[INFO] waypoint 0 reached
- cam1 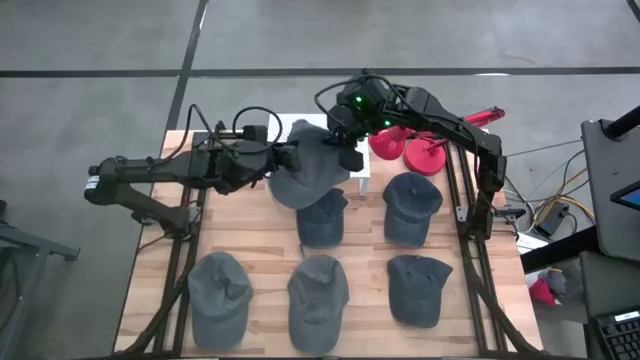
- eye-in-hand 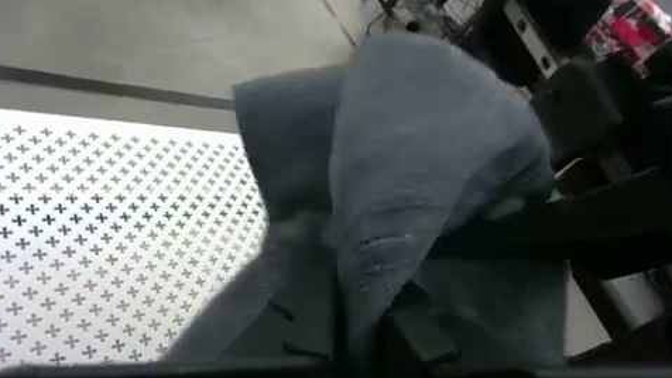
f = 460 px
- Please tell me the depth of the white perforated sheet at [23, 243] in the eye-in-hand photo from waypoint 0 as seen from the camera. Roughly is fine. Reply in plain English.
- Roughly 26 centimeters from the viewpoint.
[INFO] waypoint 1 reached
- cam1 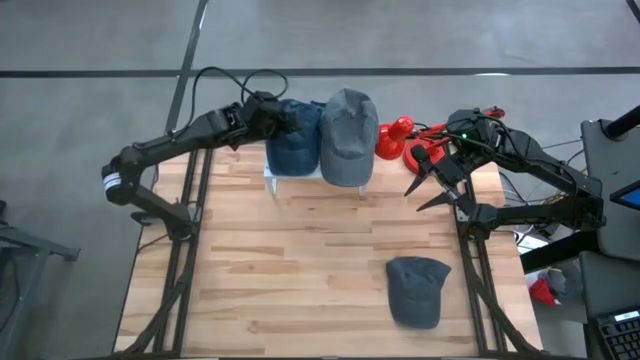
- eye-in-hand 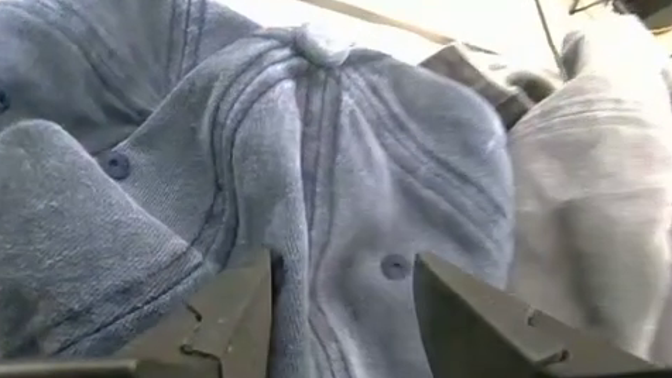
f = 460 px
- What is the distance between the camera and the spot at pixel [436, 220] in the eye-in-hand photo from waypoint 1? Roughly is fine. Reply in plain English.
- Approximately 15 centimeters.
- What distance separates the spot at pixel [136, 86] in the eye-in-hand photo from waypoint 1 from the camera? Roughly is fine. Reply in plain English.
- Its depth is about 18 centimeters.
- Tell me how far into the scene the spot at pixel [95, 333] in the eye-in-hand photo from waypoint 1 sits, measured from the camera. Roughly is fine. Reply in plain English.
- Roughly 10 centimeters from the viewpoint.
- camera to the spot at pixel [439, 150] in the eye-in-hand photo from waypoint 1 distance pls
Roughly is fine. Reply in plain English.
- That's 15 centimeters.
